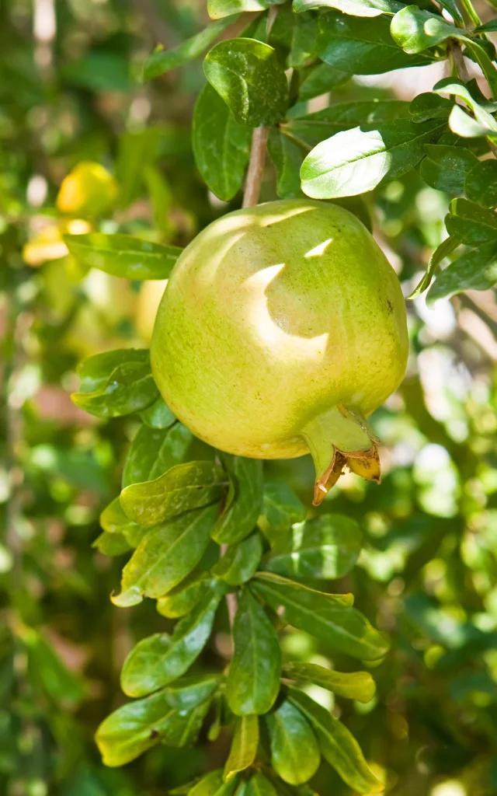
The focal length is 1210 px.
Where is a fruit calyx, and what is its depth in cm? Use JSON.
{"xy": [340, 448], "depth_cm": 36.2}
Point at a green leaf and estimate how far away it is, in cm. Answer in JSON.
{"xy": [364, 158], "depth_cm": 34.9}
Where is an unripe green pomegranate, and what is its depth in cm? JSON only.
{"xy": [283, 337], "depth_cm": 34.8}
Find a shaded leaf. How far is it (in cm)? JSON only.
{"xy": [321, 616], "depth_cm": 41.2}
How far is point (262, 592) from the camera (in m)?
0.422
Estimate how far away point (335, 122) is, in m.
0.420
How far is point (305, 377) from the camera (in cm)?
35.4
